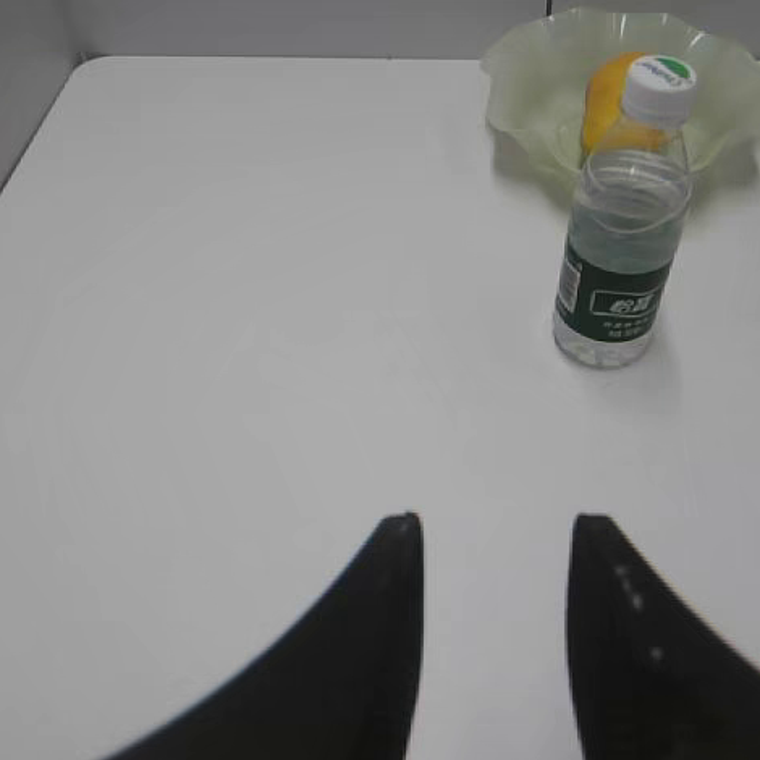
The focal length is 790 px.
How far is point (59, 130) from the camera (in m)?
0.60
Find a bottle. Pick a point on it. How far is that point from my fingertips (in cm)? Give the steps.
Where the fingertips would meet: at (495, 593), depth ≈ 12.0 cm
Bottle: at (633, 193), depth ≈ 37.2 cm
Ahead = object depth - fingertip depth = 37.2 - 12.0 = 25.2 cm
Right of the fingertips ≈ 7.0 cm
Down from the fingertips ≈ -11.3 cm
Total distance = √(ahead² + right² + down²) = √(25.2² + 7.0² + (-11.3)²) = 28.5 cm
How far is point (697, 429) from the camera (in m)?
0.43
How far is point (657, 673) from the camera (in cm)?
7.7
